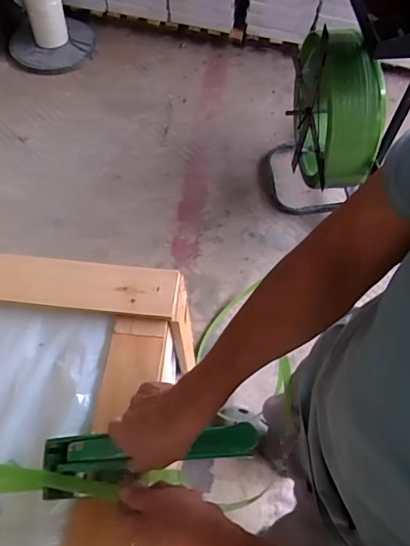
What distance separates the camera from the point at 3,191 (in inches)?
70.29

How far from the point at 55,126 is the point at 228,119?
2.630 feet

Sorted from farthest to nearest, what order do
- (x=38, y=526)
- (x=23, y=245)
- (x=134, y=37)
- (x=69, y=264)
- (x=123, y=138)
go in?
(x=134, y=37) → (x=123, y=138) → (x=23, y=245) → (x=69, y=264) → (x=38, y=526)

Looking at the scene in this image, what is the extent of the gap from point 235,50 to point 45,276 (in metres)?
2.020

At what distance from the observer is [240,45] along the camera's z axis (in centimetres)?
227.5

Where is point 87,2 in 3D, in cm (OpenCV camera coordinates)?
(-62.2, -142.7, 222.7)

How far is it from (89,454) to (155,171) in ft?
4.847

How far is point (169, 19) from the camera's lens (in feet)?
7.481

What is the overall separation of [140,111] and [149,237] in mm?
711

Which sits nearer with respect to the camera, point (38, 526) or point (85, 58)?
point (38, 526)

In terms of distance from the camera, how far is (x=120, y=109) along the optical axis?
6.706 ft

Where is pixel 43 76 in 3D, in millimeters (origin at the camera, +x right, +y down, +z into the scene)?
(-805, -976, 2131)

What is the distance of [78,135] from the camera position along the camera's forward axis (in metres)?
1.941

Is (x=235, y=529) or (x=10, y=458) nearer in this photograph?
(x=235, y=529)

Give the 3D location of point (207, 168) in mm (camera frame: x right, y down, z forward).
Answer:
(9, -459, 1903)

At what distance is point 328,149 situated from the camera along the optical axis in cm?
137.4

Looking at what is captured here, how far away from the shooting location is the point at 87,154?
1883 mm

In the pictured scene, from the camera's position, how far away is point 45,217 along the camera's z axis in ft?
5.791

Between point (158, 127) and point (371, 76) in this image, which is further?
point (158, 127)

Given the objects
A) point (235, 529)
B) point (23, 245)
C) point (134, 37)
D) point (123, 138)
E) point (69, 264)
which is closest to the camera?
point (235, 529)

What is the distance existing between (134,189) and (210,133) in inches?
19.07

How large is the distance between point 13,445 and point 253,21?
7.225 ft

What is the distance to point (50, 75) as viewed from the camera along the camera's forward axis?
2.135 m
